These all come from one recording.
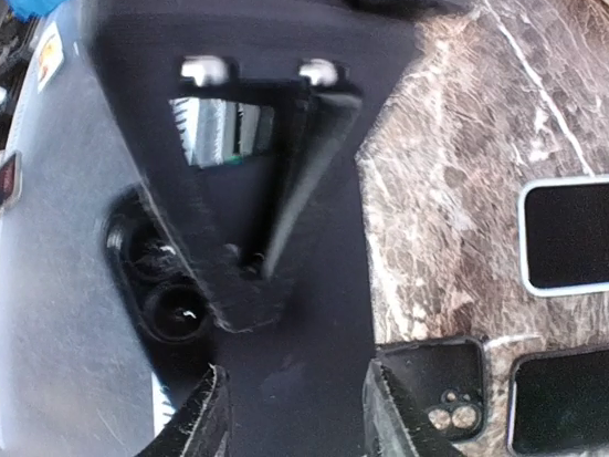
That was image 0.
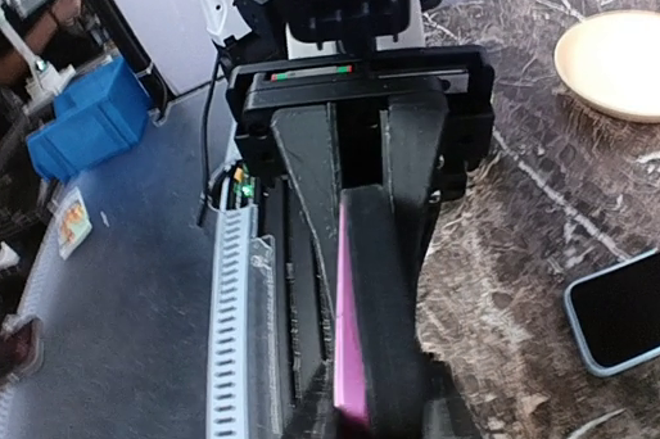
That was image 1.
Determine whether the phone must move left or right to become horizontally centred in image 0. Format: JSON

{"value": "left"}

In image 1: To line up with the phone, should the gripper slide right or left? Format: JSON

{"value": "right"}

